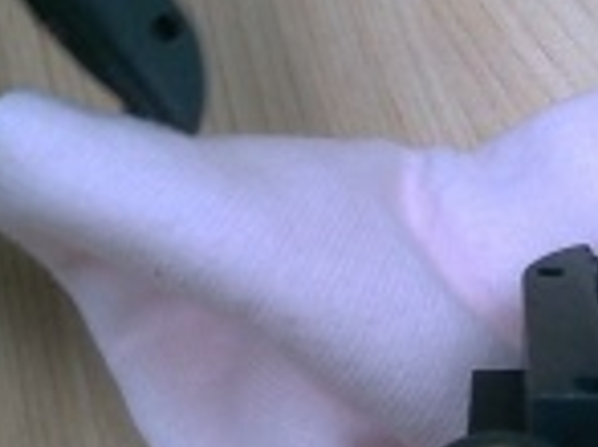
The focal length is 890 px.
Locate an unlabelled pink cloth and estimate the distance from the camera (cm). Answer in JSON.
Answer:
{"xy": [335, 278], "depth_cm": 9.1}

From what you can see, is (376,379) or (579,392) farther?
(376,379)

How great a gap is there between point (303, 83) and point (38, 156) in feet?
0.249

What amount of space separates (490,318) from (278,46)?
8.5 centimetres

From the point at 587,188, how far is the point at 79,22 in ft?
0.206

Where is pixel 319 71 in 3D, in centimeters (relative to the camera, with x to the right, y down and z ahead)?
(0.4, -2.6, 15.9)

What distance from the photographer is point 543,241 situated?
94 millimetres

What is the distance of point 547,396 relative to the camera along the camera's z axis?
0.061m

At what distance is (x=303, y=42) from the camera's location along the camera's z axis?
163mm

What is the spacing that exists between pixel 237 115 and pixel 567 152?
0.239 feet

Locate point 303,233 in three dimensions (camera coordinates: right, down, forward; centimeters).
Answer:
(0.1, 0.1, 9.4)

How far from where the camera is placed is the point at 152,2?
4.35 inches

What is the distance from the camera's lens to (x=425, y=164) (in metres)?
0.100

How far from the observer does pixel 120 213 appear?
0.091 meters

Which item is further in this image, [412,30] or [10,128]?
[412,30]

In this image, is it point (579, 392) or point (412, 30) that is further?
point (412, 30)

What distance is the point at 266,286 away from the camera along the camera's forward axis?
0.301 ft

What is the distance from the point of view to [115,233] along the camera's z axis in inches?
3.67
